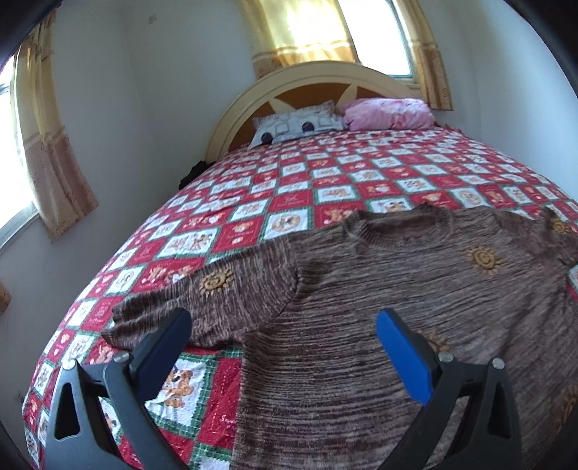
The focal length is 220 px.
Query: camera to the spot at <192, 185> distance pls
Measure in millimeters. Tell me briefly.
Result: The depth is 912 millimetres.
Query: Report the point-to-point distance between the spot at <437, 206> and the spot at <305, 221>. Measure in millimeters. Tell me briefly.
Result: It's about 230 millimetres.
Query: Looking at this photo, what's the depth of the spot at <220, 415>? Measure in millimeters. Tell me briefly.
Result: That's 146 millimetres.
